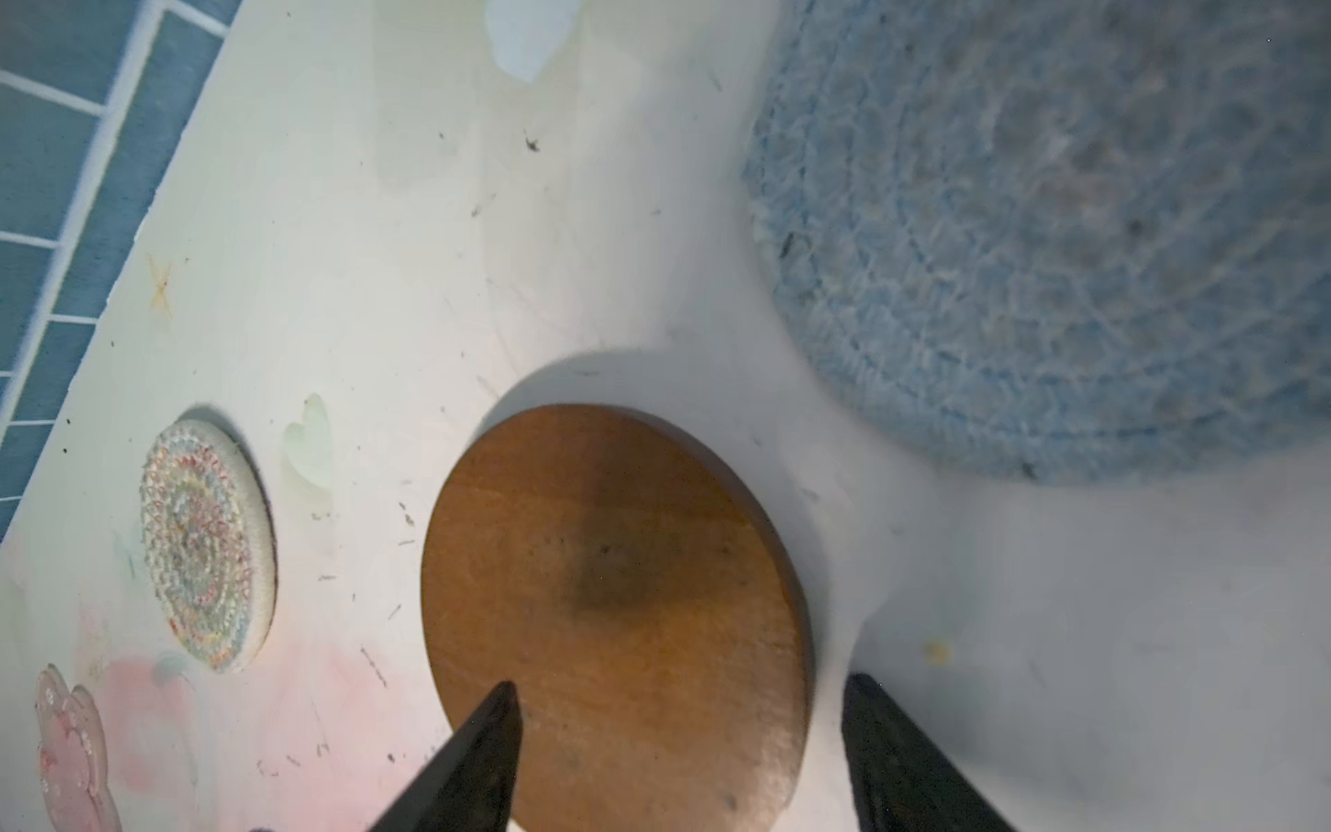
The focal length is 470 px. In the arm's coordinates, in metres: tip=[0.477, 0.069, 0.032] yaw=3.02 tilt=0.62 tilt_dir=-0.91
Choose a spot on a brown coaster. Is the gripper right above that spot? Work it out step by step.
Brown coaster: at (611, 561)
Going straight down, the gripper lands at: (686, 683)
Gap right in the image: about -0.018 m
Gap up in the image: about 0.023 m
Image right, in the arm's axes = (cos(yaw), sin(yaw)) = (cos(3.02), sin(3.02)) = (-0.993, 0.121)
Image up, in the arm's axes = (-sin(yaw), cos(yaw)) = (-0.121, -0.993)
Move = gap right * image right + gap up * image up = -0.018 * (-0.993, 0.121) + 0.023 * (-0.121, -0.993) = (0.015, -0.025) m
Target = tip + move = (0.477, 0.069) + (0.015, -0.025) = (0.492, 0.044) m
Distance to move = sqrt(0.015^2 + (-0.025)^2) = 0.029 m
Lined up (within 0.02 m)? 0.029 >= 0.02, so no
